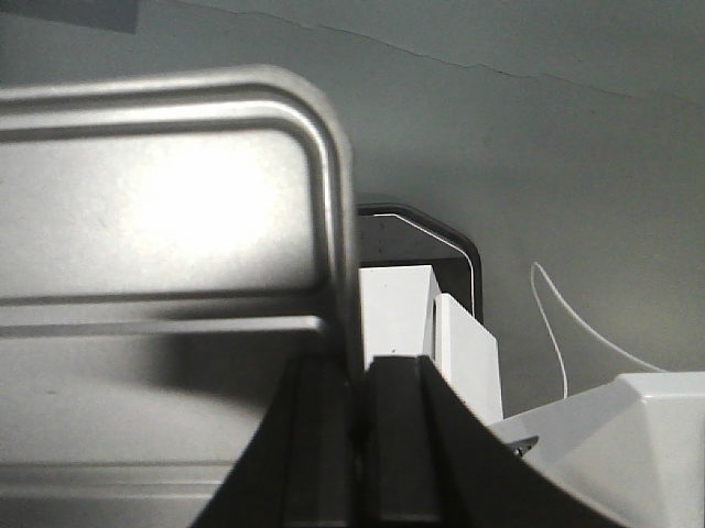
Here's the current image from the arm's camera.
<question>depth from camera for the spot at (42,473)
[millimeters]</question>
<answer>136</answer>
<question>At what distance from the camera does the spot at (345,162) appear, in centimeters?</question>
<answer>11.3</answer>
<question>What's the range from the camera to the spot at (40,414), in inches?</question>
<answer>5.1</answer>
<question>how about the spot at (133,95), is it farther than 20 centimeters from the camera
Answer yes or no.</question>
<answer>no</answer>
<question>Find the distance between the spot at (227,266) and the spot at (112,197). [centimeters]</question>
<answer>2.8</answer>
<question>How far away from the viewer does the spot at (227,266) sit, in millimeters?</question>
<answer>121</answer>
